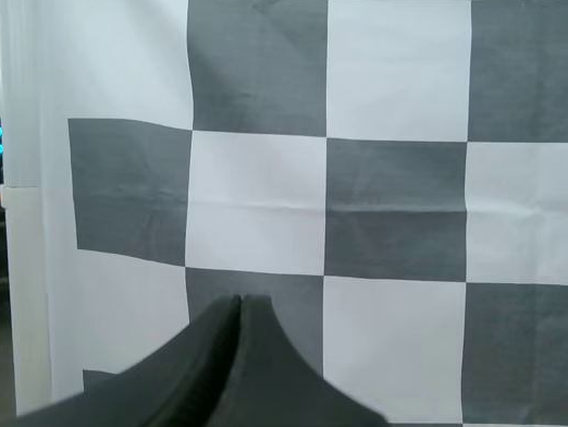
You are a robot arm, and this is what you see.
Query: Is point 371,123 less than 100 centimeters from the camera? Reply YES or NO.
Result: YES
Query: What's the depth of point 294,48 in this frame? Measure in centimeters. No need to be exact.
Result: 48
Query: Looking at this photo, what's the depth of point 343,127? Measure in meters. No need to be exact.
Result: 0.47
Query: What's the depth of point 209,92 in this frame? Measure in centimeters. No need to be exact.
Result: 48
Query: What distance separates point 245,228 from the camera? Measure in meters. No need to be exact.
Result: 0.48
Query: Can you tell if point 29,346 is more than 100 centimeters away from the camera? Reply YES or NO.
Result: NO
